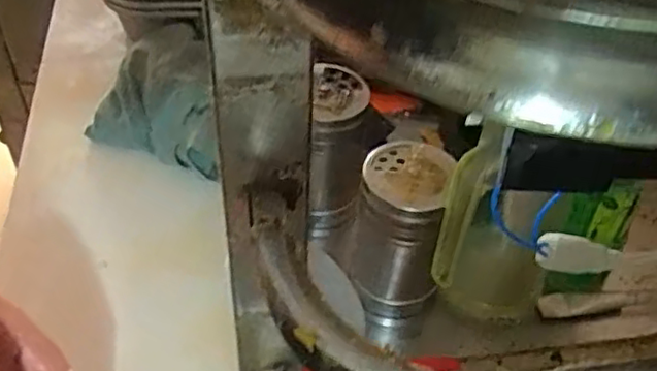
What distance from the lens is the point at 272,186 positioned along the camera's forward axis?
0.640 ft

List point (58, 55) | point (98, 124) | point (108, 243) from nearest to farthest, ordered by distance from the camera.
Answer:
point (108, 243) → point (98, 124) → point (58, 55)

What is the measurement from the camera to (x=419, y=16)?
94 millimetres

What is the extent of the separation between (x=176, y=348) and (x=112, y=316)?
0.176 feet

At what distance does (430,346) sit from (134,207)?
25.0 centimetres

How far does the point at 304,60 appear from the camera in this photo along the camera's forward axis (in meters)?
0.167

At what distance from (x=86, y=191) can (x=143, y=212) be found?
0.058 metres

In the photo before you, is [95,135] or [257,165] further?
[95,135]

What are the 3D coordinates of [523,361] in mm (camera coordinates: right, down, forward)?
(132, 118, 446)

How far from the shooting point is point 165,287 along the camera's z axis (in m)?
0.477

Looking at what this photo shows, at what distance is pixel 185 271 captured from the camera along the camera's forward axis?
485 millimetres

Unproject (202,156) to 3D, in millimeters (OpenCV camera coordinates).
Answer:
(-98, -22, 543)

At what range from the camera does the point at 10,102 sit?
3.857 ft

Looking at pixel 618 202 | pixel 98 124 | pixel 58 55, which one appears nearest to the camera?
pixel 618 202

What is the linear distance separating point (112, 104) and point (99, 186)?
72mm

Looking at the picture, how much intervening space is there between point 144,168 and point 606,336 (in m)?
0.376

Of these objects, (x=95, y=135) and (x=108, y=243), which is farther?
(x=95, y=135)

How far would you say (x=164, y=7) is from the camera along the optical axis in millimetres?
625

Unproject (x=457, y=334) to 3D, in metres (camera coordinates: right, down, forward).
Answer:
(0.088, 0.101, 0.452)

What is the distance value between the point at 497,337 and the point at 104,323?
26.5cm

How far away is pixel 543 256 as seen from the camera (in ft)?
0.966

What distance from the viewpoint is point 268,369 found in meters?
0.264
